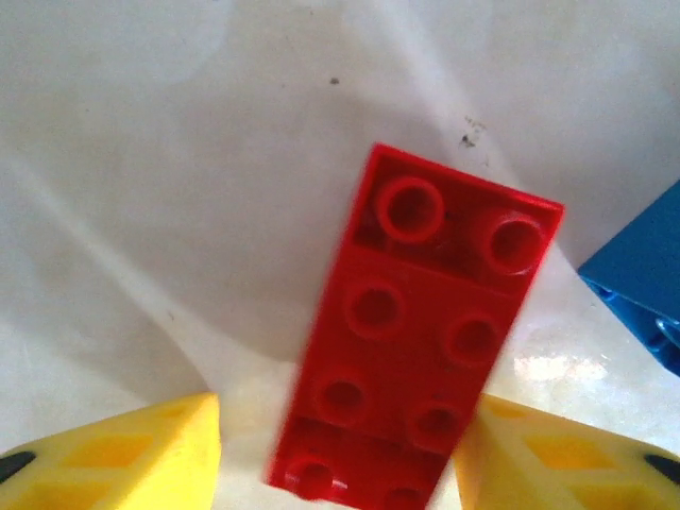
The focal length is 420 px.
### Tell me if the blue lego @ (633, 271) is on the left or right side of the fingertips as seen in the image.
right

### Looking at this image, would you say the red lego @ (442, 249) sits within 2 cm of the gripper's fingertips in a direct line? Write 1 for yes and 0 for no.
0

